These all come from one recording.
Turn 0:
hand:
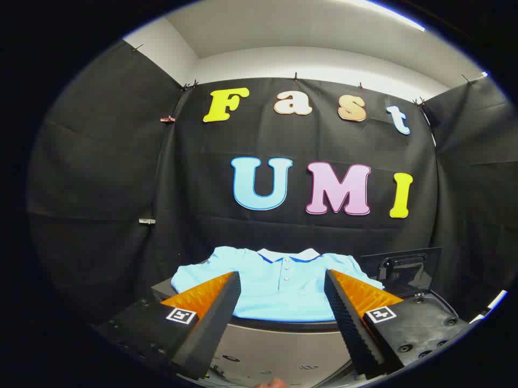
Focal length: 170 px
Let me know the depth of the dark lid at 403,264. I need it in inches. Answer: around 13.9 inches
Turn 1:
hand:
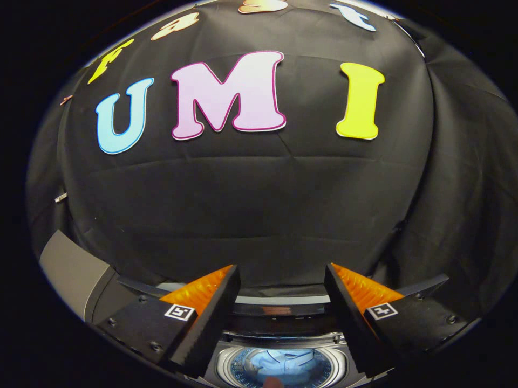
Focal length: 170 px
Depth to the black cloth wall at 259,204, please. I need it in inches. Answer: around 21.8 inches
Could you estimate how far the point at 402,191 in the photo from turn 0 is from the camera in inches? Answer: around 29.6 inches
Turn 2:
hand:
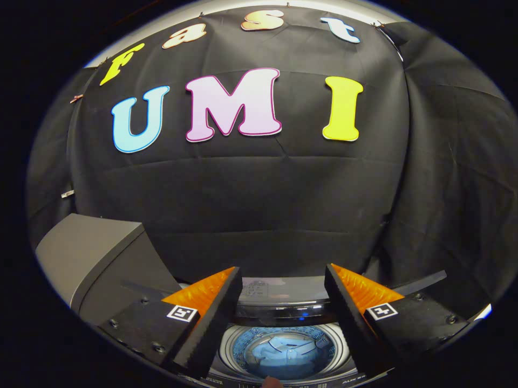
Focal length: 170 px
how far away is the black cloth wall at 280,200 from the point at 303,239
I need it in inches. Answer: around 7.5 inches
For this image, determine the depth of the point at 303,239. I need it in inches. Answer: around 22.7 inches
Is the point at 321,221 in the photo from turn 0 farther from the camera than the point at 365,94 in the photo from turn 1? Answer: yes
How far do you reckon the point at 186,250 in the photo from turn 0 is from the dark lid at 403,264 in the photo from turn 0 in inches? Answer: around 40.6 inches
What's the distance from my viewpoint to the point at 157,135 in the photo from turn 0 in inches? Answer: around 32.3 inches
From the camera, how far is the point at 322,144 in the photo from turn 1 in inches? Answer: around 17.6 inches
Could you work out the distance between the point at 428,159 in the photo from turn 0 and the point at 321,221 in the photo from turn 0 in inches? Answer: around 36.3 inches
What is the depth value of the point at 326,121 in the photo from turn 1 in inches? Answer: around 16.3 inches
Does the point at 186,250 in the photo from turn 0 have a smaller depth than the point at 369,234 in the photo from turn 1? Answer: no
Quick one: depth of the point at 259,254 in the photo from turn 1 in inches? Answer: around 25.4 inches
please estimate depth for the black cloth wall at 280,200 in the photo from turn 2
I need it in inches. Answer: around 20.8 inches
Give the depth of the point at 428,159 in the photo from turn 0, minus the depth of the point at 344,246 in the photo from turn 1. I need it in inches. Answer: 4.5 inches
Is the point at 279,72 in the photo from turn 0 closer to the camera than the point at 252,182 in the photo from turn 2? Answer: no
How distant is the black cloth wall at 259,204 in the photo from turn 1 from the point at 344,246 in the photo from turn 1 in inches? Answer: around 15.5 inches
